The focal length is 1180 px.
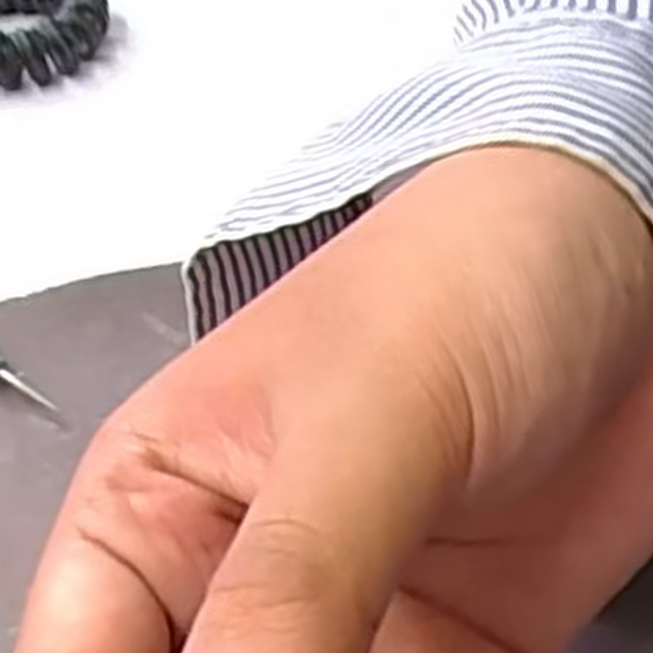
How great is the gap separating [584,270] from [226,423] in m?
0.05

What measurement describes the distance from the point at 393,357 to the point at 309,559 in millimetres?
30

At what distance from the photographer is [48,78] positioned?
1.187 ft

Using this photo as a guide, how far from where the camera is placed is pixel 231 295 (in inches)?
9.01

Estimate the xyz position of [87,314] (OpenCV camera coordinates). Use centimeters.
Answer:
(-5.7, -0.3, 27.6)

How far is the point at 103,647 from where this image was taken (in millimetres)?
138

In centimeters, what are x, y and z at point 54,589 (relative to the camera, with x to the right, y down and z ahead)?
(-3.4, 3.3, 14.4)

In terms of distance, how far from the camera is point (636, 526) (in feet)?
0.56

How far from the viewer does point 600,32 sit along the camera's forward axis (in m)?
0.21

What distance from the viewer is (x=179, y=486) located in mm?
152

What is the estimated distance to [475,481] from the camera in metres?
0.14

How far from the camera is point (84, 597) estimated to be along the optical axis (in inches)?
5.59

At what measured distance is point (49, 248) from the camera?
1.324ft

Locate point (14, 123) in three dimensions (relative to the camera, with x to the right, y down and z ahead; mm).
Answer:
(-96, -62, 363)
